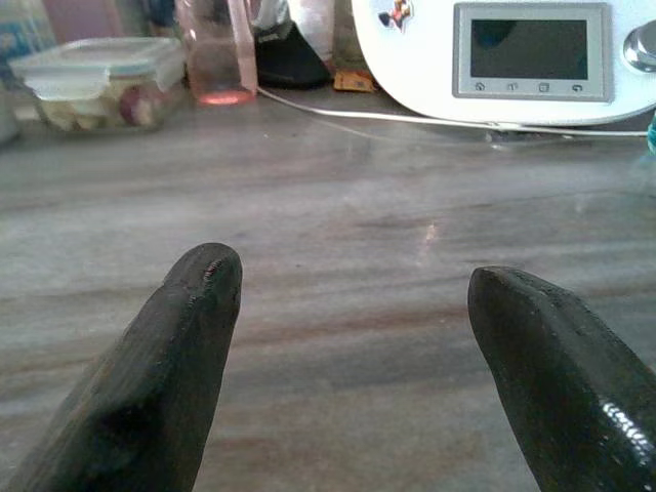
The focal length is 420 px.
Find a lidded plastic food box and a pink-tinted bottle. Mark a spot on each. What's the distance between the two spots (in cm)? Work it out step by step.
Lidded plastic food box: pixel (97, 81), depth: about 32.8 cm
Pink-tinted bottle: pixel (216, 52), depth: about 44.0 cm
Gap in the image plane: about 9.7 cm
Depth gap = 44.0 - 32.8 = 11.2 cm
Distance = sqrt(gap in the image plane^2 + depth gap^2) = sqrt(9.7^2 + 11.2^2) = 14.8 cm
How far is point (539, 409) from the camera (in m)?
0.07
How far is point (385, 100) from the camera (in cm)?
41.1
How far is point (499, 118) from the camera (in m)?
0.34
